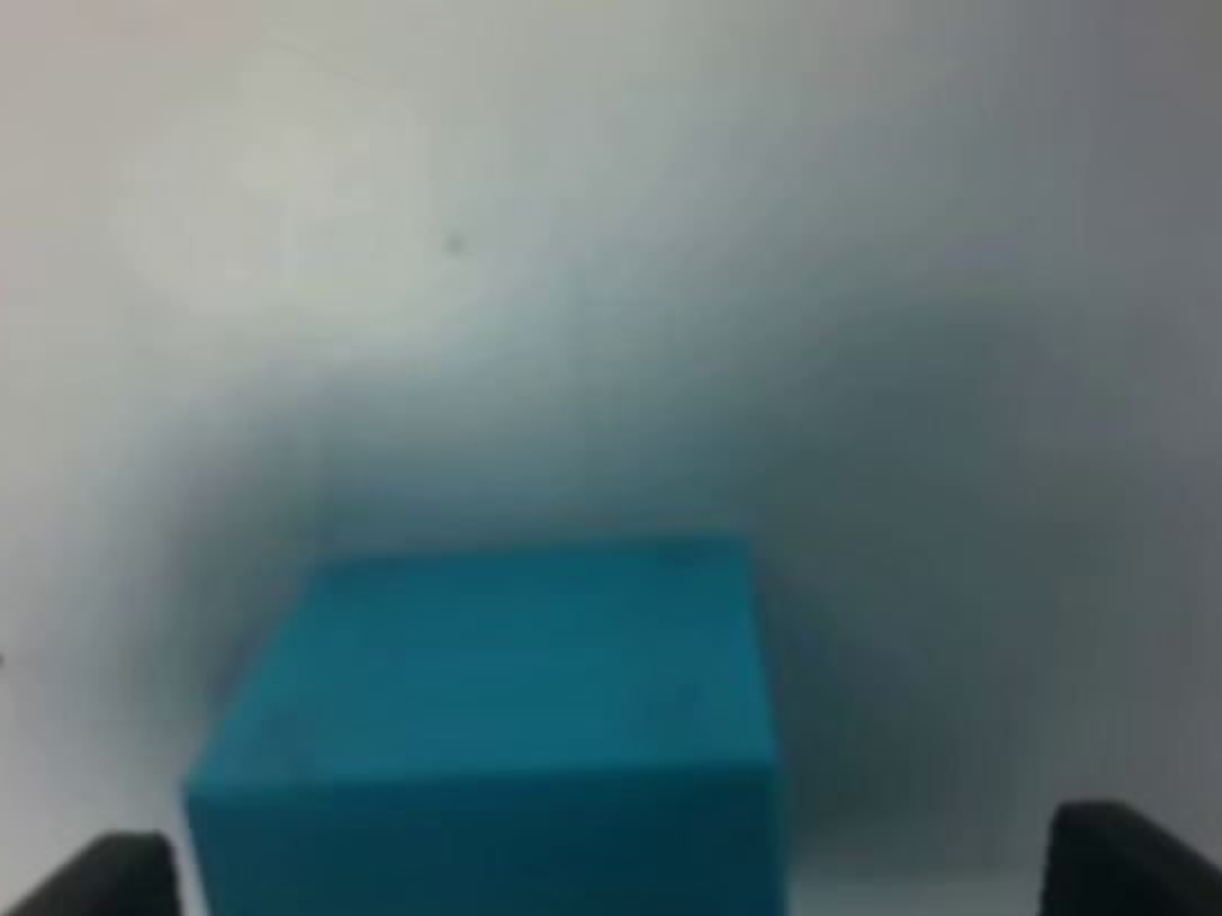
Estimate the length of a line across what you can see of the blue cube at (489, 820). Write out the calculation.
True span ≈ 3.9 cm
Edge pixels: (191, 835), (780, 806)
Span in pixels = √((780 - 191)² + (835 - 806)²) = 590 px
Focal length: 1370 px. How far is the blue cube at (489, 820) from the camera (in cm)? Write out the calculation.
Depth = focal length · true span / span in pixels = 1370 · 3.9 / 590 = 9.1 cm
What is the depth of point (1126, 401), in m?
0.111
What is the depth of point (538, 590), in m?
0.111
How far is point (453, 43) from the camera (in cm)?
10.2
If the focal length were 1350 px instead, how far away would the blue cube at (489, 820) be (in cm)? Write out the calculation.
Depth = focal length · true span / span in pixels = 1350 · 3.9 / 590 = 8.9 cm
